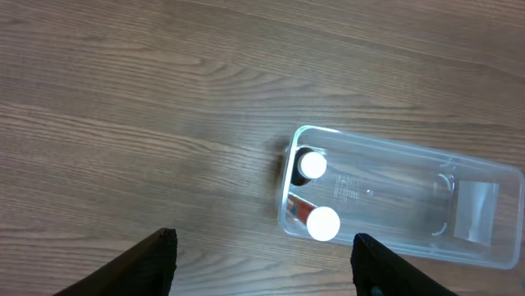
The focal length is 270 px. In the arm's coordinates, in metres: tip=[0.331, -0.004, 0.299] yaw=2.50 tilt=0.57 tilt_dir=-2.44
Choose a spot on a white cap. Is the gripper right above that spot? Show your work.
White cap: at (323, 222)
Going straight down, the gripper lands at: (234, 191)
Offset right in the picture ≈ 0.085 m
Offset up in the picture ≈ -0.022 m
Picture right, in the arm's axes = (cos(yaw), sin(yaw)) = (cos(2.50), sin(2.50)) = (-0.801, 0.598)
Picture up, in the arm's axes = (-sin(yaw), cos(yaw)) = (-0.598, -0.801)
Move = offset right × picture right + offset up × picture up = 0.085 × (-0.801, 0.598) + (-0.022) × (-0.598, -0.801) = (-0.055, 0.068) m
New position = tip + move = (0.331, -0.004) + (-0.055, 0.068) = (0.276, 0.064) m
Distance to move = √((-0.055)² + 0.068²) = 0.087 m
Lined up (within 0.02 m)? 0.087 ≥ 0.02, so no
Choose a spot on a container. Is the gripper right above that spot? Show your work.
Container: at (432, 200)
Going straight down, the gripper lands at: (234, 191)
Offset right in the picture ≈ 0.326 m
Offset up in the picture ≈ -0.016 m
Picture right, in the arm's axes = (cos(yaw), sin(yaw)) = (cos(2.50), sin(2.50)) = (-0.801, 0.598)
Picture up, in the arm's axes = (-sin(yaw), cos(yaw)) = (-0.598, -0.801)
Move = offset right × picture right + offset up × picture up = 0.326 × (-0.801, 0.598) + (-0.016) × (-0.598, -0.801) = (-0.252, 0.208) m
New position = tip + move = (0.331, -0.004) + (-0.252, 0.208) = (0.079, 0.204) m
Distance to move = √((-0.252)² + 0.208²) = 0.327 m
Lined up (within 0.02 m)? 0.327 ≥ 0.02, so no
